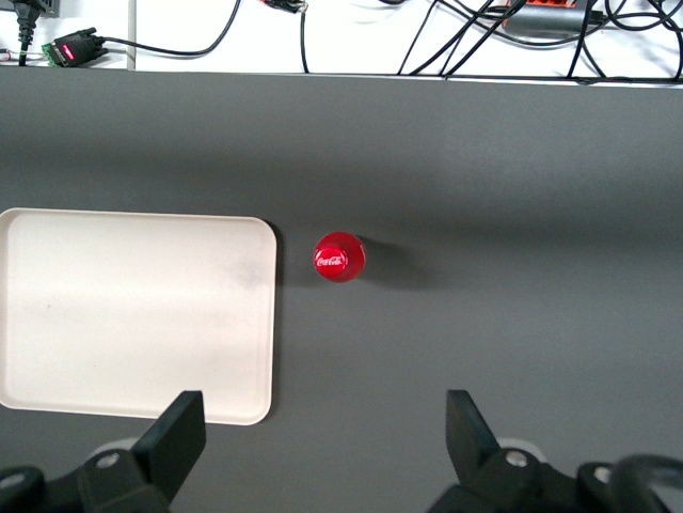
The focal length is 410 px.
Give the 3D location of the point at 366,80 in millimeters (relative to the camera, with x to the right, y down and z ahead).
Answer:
(25, -219, 510)

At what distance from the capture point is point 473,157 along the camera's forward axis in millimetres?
508

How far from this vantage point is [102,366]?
54.0 centimetres

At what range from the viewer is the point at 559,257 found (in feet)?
1.666

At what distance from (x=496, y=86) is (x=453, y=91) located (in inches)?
2.12

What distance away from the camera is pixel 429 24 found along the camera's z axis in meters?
0.511

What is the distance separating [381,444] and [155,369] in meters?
0.310

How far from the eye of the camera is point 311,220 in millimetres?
521

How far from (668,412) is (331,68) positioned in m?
0.603

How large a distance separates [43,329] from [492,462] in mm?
627

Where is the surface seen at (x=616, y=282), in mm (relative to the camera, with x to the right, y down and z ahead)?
(335, 32, 506)

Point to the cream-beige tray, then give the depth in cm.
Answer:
(128, 310), 53.6 cm

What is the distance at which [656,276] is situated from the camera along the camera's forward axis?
503 millimetres

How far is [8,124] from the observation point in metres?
0.535

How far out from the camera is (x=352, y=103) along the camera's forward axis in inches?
20.18
